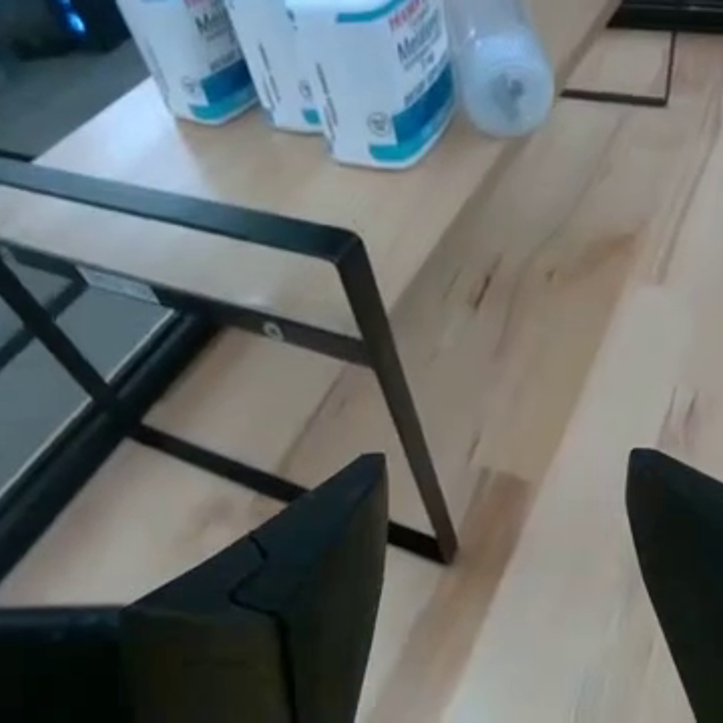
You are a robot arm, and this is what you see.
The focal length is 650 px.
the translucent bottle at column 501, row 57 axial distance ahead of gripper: 14.4 cm
